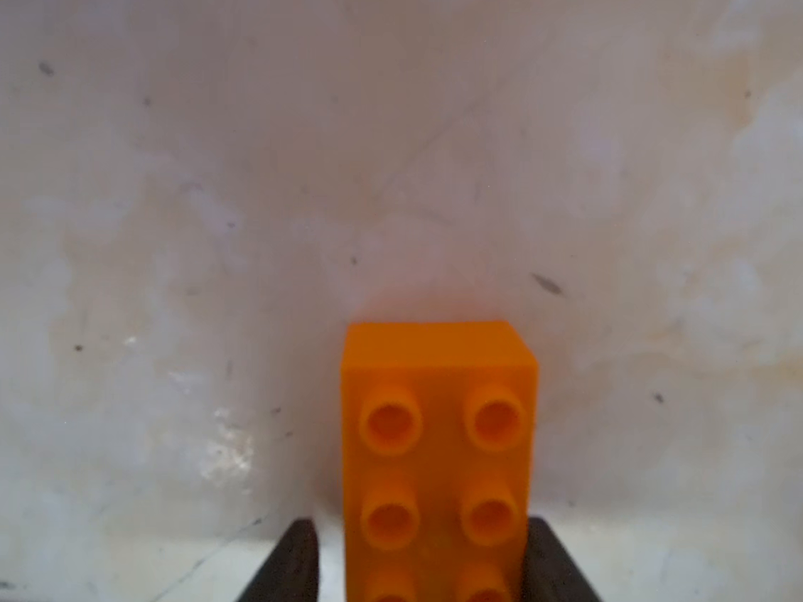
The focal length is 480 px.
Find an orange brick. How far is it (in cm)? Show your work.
Location: (437, 385)
Opposite edges: (344, 516), (526, 513)
Size in the image = √((526 − 344)² + (516 − 513)²) = 182 px
True size ≈ 2.9 cm
Distance from the camera = focal length × true size / size in the image = 480 × 2.9 / 182 = 7.6 cm
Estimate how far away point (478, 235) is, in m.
0.089
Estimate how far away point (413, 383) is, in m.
0.074
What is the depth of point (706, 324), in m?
0.096
